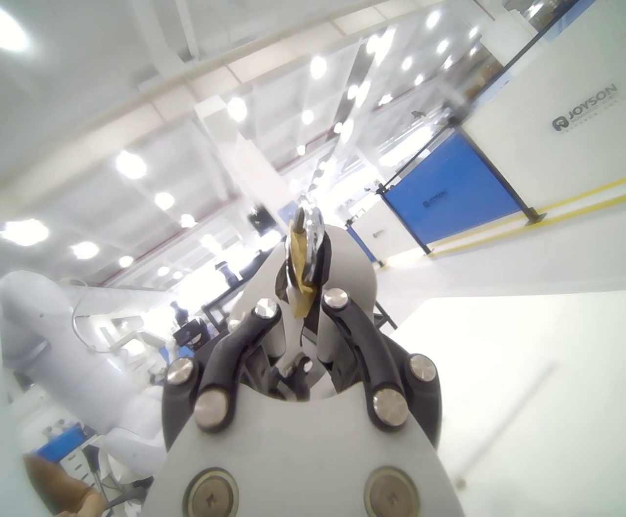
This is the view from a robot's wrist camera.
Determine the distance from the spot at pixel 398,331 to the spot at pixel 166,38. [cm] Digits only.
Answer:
354.0
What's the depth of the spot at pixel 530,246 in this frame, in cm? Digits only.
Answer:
165.7
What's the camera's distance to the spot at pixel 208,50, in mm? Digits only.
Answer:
2839
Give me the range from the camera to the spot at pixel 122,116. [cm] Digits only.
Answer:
256.9
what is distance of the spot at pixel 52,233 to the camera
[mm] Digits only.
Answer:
3203
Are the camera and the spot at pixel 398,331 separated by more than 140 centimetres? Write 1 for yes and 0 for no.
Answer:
0
